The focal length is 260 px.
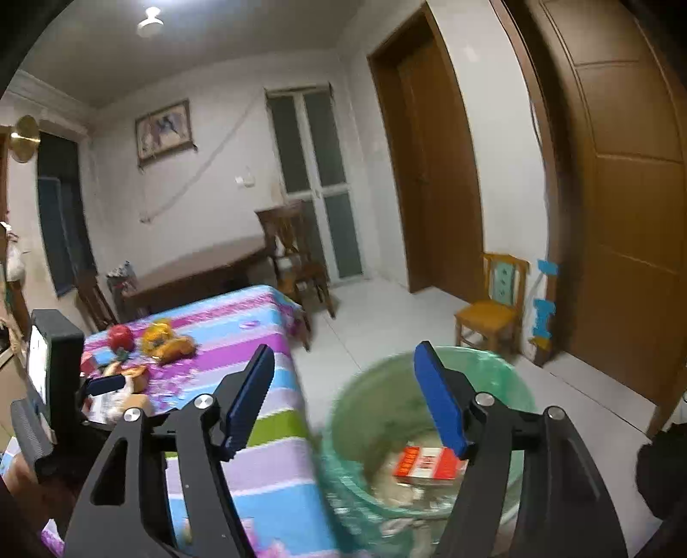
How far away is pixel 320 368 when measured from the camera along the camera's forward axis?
1402mm

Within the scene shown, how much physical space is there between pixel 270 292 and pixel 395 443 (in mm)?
479

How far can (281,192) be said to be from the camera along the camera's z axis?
2134mm

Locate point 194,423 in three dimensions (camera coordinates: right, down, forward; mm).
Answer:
(-45, 41, 62)

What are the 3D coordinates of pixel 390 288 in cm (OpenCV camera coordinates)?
(38.4, 2.8, 227.1)

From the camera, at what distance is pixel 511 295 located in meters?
1.063

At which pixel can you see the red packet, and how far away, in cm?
(423, 462), 26.3 cm

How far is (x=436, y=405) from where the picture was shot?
0.285 ft

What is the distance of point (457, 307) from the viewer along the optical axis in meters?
1.687

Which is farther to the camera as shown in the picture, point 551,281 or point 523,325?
point 523,325

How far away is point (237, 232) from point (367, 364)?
153.8 cm

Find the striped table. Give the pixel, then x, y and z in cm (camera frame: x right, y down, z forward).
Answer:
(258,326), at (-16.9, 8.0, 48.6)

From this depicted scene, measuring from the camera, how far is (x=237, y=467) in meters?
0.197

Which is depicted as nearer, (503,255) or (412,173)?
(503,255)

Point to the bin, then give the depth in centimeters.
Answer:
(507, 378), 24.8 centimeters

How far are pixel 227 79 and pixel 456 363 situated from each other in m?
2.659

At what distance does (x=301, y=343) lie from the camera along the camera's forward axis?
168.2 cm

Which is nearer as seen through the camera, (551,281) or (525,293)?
(551,281)

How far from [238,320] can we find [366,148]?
2066 millimetres

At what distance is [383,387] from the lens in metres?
0.342
